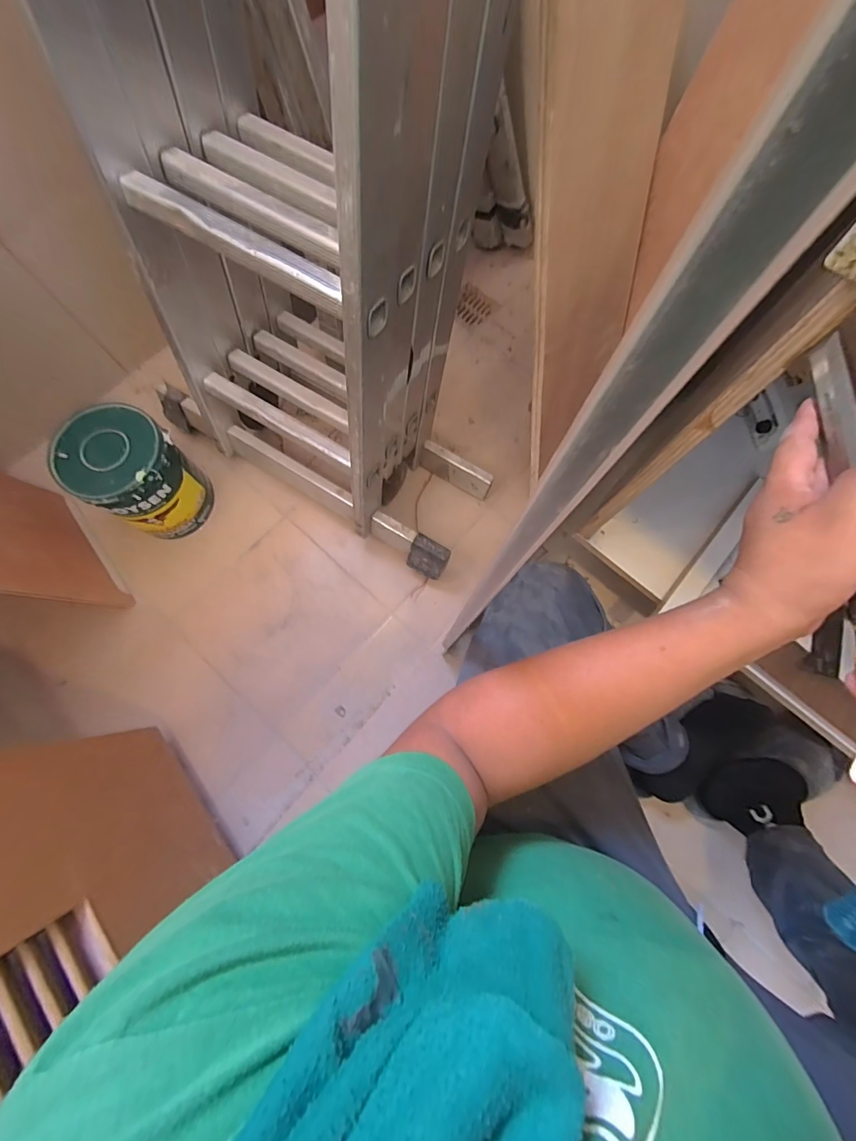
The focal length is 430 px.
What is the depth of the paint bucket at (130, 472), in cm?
78.2
